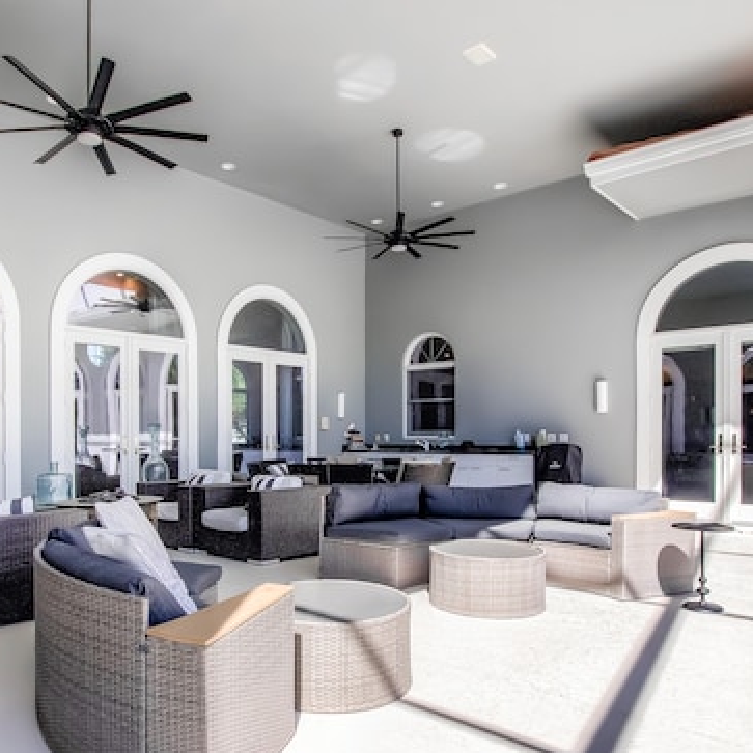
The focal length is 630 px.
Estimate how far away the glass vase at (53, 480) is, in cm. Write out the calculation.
Opposite edges: (53, 461), (53, 505)
Real size: about 31.6 cm
Size in pixels = 505 - 461 = 44 px
Distance = focal length * real size / size in pixels = 630 * 31.6 / 44 = 452.5 cm
